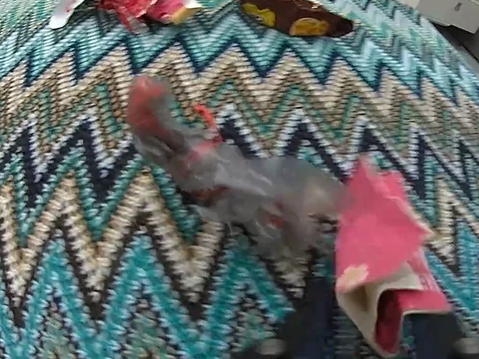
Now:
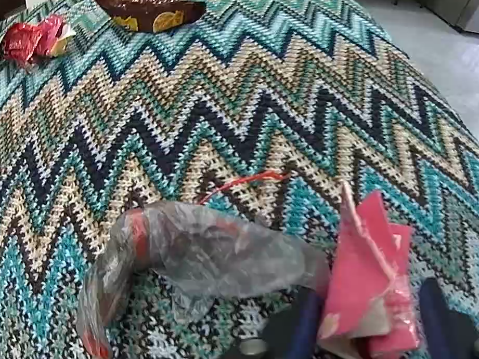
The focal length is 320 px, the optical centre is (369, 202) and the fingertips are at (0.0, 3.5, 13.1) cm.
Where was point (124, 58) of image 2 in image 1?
[264, 53]
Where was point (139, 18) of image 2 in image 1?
[278, 14]
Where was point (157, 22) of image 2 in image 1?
[298, 25]
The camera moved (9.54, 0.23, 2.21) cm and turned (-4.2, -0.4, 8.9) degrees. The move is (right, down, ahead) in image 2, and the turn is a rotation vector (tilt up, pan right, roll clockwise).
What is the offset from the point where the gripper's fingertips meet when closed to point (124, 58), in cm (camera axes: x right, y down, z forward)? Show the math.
Match in image 1: (264, 53)
Lens distortion: too large to triangulate
Estimated depth ≈ 16.7 cm
Right of the camera ≈ -18.3 cm
Down from the camera ≈ -10.8 cm
From the fingertips = (right, down, depth) − fingertips = (-18.3, -10.8, 16.7) − (0.0, 3.5, 13.1) = (-18.3, -14.3, 3.6) cm
Would the fingertips close on that exact spot? no
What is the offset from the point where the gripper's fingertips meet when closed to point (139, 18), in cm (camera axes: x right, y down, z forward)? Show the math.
Match in image 1: (278, 14)
Lens distortion: too large to triangulate
Estimated depth ≈ 17.6 cm
Right of the camera ≈ -18.7 cm
Down from the camera ≈ -15.0 cm
From the fingertips = (right, down, depth) − fingertips = (-18.7, -15.0, 17.6) − (0.0, 3.5, 13.1) = (-18.7, -18.5, 4.5) cm
Would the fingertips close on that exact spot? no
